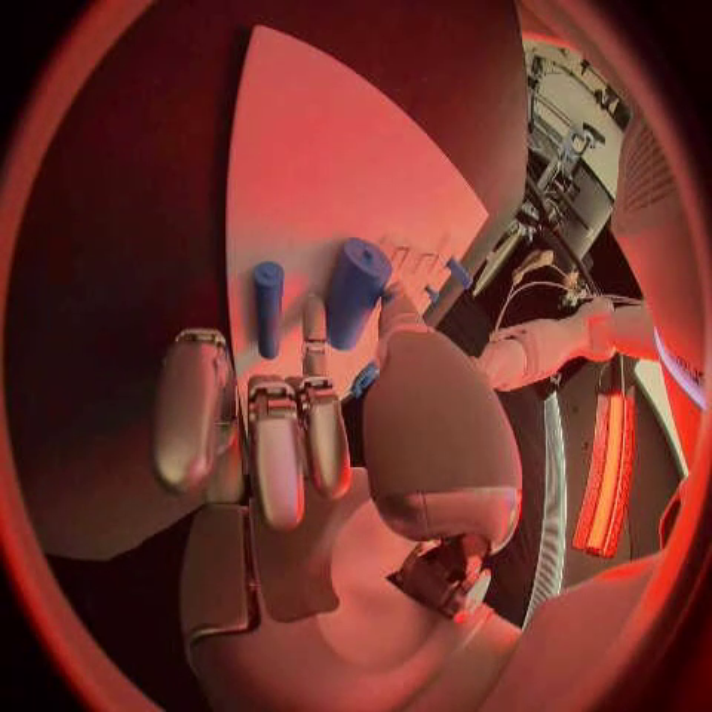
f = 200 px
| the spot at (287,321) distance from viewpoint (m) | 0.131 |
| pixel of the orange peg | no orange peg in view |
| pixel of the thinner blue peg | (267,307) |
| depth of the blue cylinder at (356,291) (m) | 0.116 |
